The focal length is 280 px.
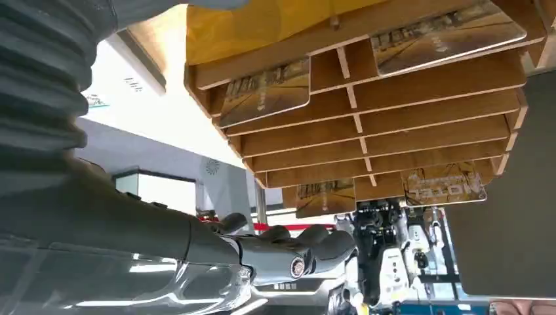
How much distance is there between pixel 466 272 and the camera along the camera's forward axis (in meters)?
0.277

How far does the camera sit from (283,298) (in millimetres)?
7098

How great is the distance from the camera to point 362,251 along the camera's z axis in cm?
199.3

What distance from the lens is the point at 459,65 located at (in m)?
0.186

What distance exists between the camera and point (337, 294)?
4964 mm

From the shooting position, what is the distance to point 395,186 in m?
0.275

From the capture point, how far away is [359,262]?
1966mm

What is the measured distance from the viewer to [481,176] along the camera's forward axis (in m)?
0.253
